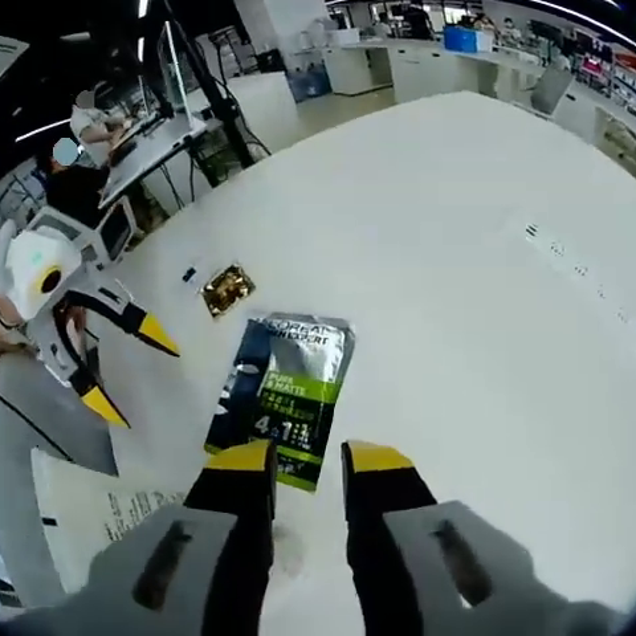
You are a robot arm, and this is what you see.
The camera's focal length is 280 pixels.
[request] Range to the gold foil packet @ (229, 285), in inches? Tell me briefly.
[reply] Looking through the camera, the gold foil packet @ (229, 285) is about 13 in away.
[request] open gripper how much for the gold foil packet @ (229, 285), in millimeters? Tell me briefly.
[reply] Side to side, the width of the gold foil packet @ (229, 285) is about 63 mm.
